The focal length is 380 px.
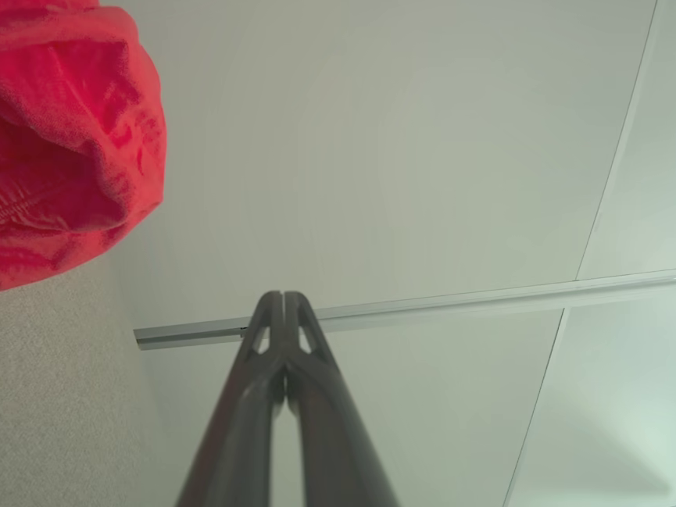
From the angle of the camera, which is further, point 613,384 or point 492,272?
point 613,384

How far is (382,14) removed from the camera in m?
0.47

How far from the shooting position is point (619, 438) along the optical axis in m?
0.93

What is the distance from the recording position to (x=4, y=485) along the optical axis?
191mm

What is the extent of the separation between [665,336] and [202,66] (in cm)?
94.9

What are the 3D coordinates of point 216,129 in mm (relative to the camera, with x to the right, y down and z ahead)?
(-157, -161, 489)

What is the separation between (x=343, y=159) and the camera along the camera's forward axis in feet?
1.75

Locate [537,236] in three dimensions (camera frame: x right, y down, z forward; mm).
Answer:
(314, -27, 655)

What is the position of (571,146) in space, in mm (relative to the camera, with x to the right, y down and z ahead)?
(331, -152, 587)

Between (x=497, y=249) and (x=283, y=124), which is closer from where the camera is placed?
(x=283, y=124)

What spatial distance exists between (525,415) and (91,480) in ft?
2.70

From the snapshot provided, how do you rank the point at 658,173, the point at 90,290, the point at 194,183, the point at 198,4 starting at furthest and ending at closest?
the point at 658,173 > the point at 194,183 > the point at 198,4 > the point at 90,290

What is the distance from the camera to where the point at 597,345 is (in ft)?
2.58

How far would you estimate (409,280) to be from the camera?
0.65m

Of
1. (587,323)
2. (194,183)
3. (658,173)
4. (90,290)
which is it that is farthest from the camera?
(587,323)

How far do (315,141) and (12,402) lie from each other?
41.9 cm

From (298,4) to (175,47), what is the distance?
6.17 inches

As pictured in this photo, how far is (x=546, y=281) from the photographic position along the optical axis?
2.309 feet

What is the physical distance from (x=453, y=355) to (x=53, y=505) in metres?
0.65

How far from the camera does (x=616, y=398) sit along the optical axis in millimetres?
856

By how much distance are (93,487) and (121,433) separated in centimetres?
7.4

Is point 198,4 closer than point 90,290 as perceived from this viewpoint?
No

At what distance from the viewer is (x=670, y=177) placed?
0.64 meters
